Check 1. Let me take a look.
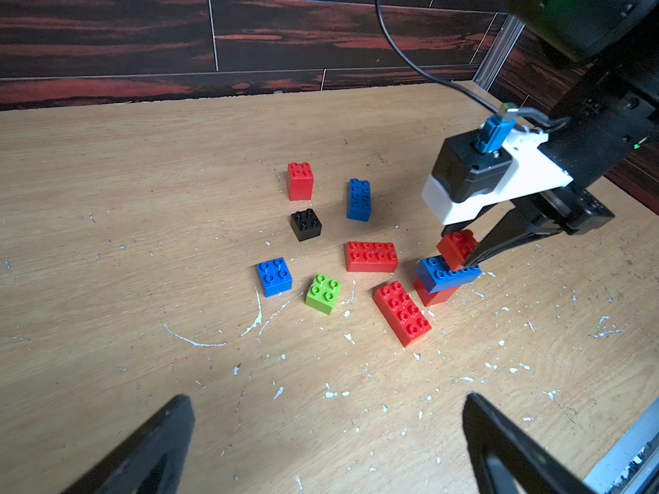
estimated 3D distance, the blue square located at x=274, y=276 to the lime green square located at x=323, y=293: 58 millimeters
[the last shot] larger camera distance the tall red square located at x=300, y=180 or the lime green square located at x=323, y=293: the tall red square
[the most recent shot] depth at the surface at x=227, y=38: 478 millimeters
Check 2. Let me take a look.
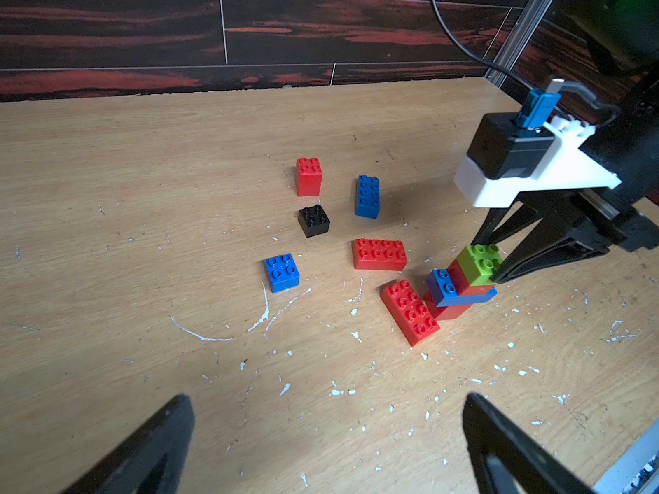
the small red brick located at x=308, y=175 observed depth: 376 millimeters
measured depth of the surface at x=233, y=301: 294 millimeters
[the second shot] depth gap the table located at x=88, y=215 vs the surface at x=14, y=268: 49 millimeters
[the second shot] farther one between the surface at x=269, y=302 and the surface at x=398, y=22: the surface at x=398, y=22
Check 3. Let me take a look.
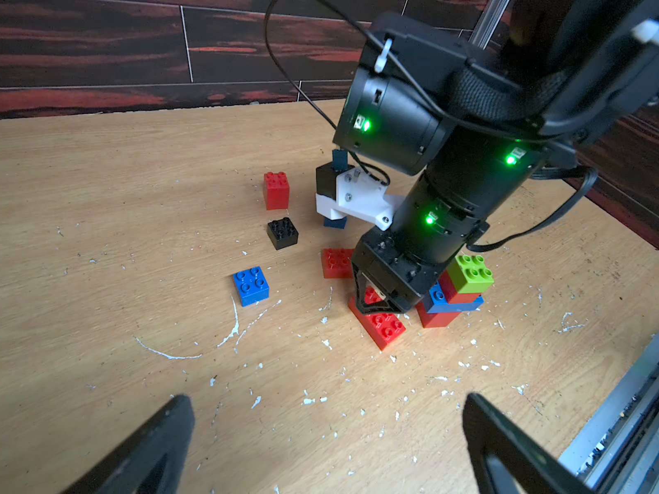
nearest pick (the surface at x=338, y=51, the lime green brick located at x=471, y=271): the lime green brick located at x=471, y=271
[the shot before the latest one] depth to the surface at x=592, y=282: 415 millimeters
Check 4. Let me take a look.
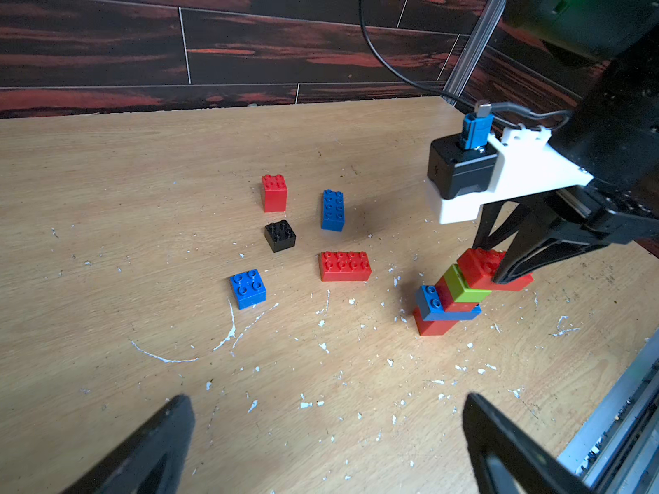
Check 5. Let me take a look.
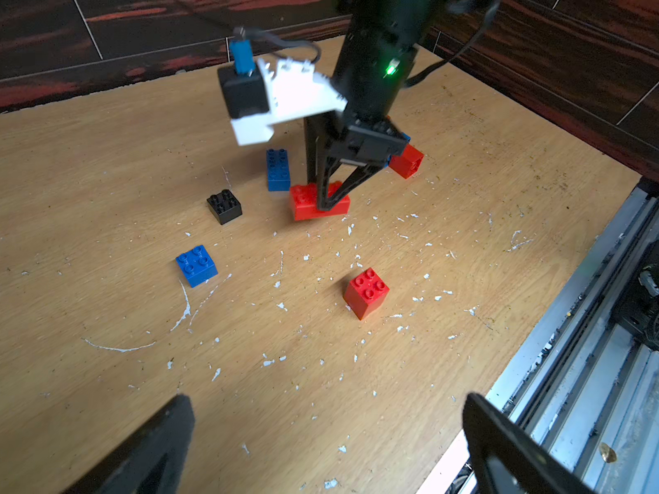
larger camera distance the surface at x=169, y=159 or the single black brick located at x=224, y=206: the surface at x=169, y=159
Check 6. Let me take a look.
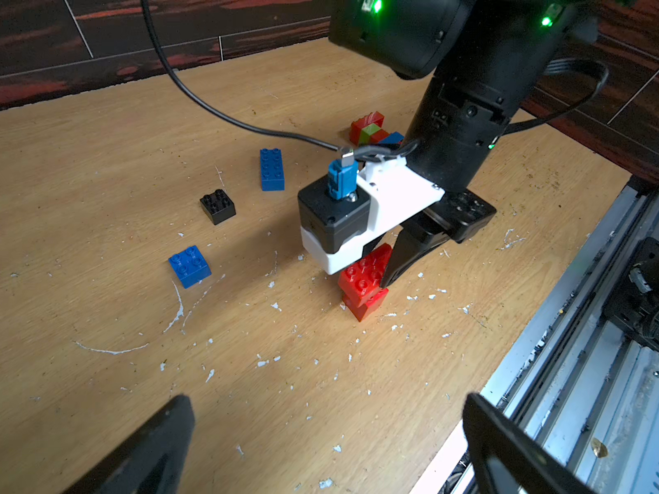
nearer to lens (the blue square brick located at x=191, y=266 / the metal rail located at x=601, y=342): the blue square brick
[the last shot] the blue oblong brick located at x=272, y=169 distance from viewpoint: 394 millimeters
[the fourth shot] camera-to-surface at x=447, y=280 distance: 298 millimeters
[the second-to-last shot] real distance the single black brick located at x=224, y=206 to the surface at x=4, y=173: 297 millimeters
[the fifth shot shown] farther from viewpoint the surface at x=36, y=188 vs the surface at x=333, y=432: the surface at x=36, y=188
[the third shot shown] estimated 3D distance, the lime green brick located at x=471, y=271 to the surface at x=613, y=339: 300 millimeters
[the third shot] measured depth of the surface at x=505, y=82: 152 millimeters
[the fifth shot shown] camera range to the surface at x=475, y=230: 414 millimeters
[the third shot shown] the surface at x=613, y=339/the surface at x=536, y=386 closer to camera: the surface at x=536, y=386
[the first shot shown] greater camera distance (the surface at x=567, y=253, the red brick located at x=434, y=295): the surface at x=567, y=253
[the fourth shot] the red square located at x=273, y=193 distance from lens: 384 millimeters
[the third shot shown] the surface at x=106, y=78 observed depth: 444 millimeters
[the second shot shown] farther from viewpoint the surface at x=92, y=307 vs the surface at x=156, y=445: the surface at x=92, y=307
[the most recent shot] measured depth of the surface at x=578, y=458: 271 millimeters
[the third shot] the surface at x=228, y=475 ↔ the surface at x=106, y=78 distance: 566 millimeters
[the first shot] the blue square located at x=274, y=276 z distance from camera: 307 millimeters
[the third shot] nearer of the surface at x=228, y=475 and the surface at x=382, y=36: the surface at x=382, y=36
